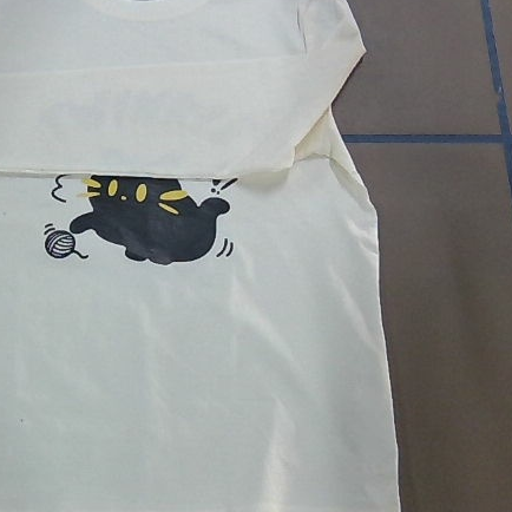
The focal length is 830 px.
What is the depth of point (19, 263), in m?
0.849
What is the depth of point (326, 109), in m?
0.885
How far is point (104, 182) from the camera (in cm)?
88.1
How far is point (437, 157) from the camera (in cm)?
89.4
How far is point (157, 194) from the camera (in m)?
0.868
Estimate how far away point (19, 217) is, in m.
0.861
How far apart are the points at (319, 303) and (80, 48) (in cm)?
39.0
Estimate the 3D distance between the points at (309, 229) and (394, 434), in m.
0.220
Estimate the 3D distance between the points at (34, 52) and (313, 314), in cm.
42.4
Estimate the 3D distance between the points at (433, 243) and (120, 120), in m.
0.356
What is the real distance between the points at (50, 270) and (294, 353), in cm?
25.9
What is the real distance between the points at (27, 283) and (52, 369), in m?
0.093
